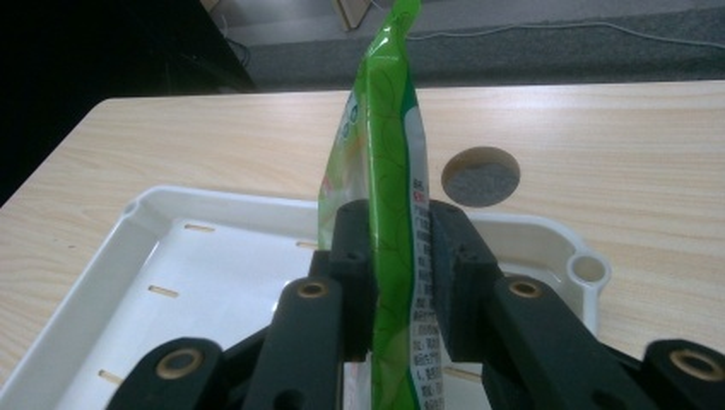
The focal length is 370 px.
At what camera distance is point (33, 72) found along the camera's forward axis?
2.914 feet

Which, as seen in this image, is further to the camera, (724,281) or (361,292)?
(724,281)

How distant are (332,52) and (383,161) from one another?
1.58m

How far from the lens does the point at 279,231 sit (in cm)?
26.8

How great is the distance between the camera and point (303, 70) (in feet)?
5.05

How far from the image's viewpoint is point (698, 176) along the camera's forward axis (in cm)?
19.5

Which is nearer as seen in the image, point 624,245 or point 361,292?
point 361,292

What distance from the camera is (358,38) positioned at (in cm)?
152.9

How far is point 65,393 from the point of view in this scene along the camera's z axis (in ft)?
0.83

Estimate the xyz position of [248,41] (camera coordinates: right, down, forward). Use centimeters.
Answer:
(-55.5, -81.5, 182.9)

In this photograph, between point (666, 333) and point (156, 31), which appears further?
point (156, 31)

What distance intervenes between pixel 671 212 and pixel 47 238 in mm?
519

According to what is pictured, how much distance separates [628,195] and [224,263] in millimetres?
261

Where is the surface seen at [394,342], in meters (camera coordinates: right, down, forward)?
(0.007, 0.030, 0.083)

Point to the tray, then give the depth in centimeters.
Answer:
(197, 282), 27.1 centimeters

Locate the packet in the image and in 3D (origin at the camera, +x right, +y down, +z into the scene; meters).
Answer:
(389,161), at (0.007, -0.011, 0.088)

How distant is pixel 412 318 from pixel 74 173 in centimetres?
49.4

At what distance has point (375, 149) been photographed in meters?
0.09

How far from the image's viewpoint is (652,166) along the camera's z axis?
8.11 inches
